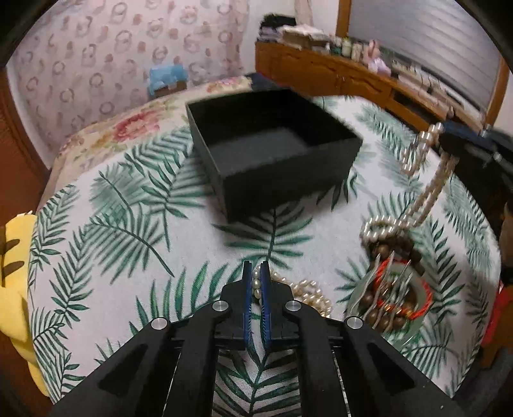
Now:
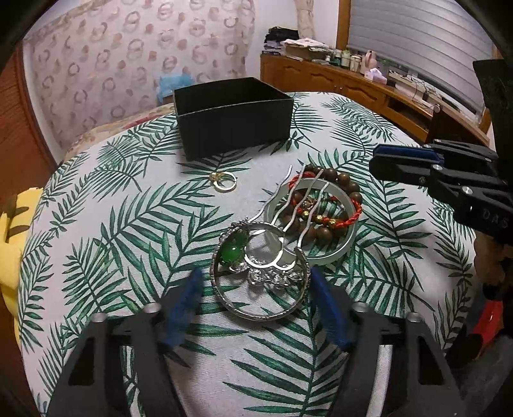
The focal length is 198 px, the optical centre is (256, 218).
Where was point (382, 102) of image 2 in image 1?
[387, 95]
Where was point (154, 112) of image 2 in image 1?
[146, 107]
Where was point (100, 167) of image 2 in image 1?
[98, 219]
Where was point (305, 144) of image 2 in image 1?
[362, 187]
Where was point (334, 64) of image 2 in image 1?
[334, 53]
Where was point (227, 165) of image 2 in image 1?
[285, 232]
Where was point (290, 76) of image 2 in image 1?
[288, 64]
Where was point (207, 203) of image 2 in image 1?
hidden
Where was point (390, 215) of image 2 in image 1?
[438, 276]
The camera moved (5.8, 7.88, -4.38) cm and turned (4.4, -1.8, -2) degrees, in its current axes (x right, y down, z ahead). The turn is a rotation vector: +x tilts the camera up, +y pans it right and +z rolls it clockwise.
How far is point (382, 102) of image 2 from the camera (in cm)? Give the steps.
In image 1: (387, 95)
Lens distortion: too large to triangulate
Estimated depth ≈ 92.3 cm
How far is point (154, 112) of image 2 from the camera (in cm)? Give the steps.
In image 1: (146, 107)
Lens distortion: too large to triangulate
Estimated depth ≈ 101.8 cm
